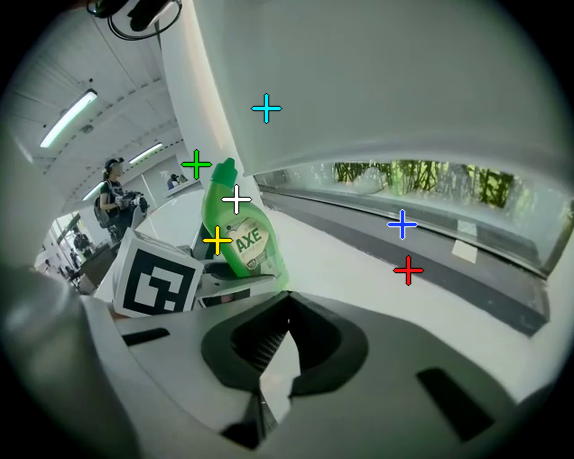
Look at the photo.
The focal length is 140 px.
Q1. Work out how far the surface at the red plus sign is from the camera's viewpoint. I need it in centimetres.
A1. 17.9

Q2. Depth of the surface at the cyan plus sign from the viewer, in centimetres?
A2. 16.1

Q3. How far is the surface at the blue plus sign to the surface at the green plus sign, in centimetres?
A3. 63.5

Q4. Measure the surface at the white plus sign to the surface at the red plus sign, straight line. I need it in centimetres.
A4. 28.8

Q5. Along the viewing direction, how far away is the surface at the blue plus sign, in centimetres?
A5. 21.8

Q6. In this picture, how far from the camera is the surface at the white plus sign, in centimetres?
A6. 16.4

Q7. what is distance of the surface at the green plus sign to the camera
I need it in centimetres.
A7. 41.7

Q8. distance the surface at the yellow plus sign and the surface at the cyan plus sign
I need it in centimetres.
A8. 20.3

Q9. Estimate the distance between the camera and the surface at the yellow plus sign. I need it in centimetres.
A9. 16.6

